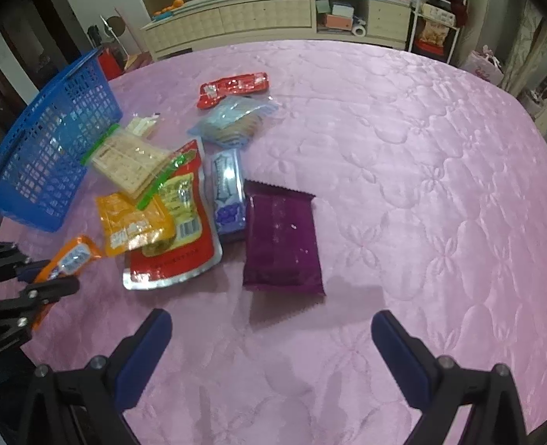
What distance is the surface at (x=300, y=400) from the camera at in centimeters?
10.5
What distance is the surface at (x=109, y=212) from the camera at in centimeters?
15.2
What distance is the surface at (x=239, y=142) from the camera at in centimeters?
18.3
